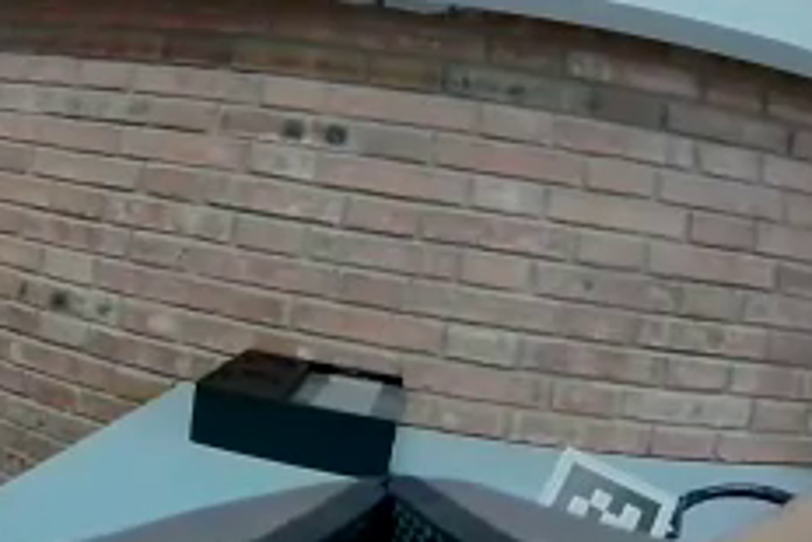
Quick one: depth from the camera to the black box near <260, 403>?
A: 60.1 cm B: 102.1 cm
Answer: A: 60.1 cm
